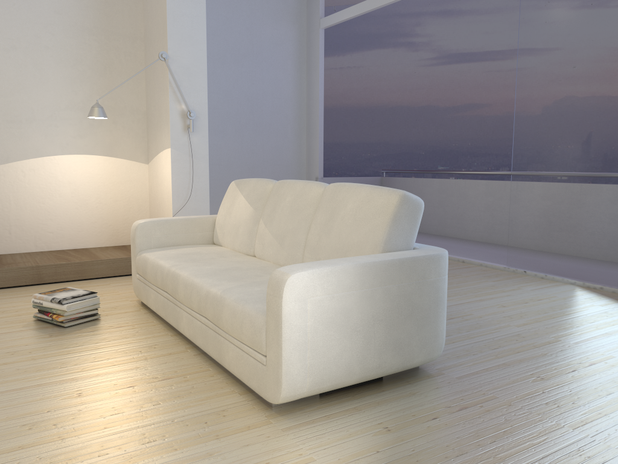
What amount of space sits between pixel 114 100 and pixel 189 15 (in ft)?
3.61

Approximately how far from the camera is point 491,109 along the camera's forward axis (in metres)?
9.74

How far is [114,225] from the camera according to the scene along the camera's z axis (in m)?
5.15

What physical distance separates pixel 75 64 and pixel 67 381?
344cm

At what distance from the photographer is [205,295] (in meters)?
2.57

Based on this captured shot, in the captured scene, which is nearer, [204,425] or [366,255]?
[204,425]

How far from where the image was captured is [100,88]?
4.95 m

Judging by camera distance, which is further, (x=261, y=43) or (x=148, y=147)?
(x=261, y=43)

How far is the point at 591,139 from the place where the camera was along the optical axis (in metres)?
4.15

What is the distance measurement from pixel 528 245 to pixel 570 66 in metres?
1.50

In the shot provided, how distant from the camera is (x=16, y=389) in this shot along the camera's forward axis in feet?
7.44

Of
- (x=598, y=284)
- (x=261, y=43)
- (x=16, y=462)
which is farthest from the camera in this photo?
(x=261, y=43)

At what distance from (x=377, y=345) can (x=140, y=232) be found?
209 centimetres

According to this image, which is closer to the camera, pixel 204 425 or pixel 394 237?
pixel 204 425

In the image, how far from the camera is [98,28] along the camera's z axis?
16.0ft

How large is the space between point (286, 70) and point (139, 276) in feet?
14.9

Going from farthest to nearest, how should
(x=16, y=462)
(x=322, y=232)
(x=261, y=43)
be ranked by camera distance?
(x=261, y=43) → (x=322, y=232) → (x=16, y=462)

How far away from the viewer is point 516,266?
15.7 ft

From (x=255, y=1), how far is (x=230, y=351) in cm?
579

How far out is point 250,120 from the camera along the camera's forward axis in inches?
279

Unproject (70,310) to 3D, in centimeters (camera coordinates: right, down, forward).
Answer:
(-140, 46, 313)

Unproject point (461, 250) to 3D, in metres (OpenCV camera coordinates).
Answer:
(1.65, 0.20, 5.80)

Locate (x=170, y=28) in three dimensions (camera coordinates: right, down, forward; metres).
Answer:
(-1.17, -1.73, 4.53)
